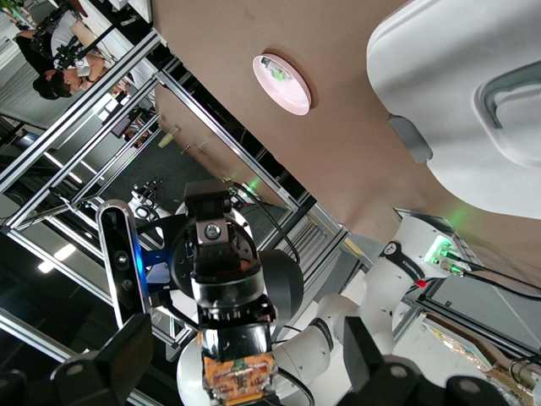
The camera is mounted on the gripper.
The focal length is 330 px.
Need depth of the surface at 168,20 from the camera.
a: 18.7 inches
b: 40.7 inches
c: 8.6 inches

b

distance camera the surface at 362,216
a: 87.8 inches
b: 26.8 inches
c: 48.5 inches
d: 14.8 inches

c

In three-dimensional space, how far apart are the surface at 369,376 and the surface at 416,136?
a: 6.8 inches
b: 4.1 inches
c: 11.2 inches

c

